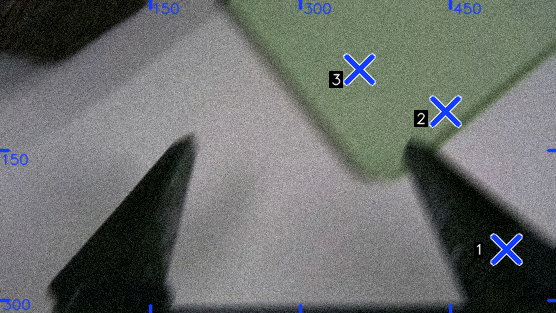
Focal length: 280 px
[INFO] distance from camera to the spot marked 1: 6.9 centimetres.
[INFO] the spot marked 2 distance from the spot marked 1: 22.8 centimetres.
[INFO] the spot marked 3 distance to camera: 26.3 centimetres.
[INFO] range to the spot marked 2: 26.2 centimetres.
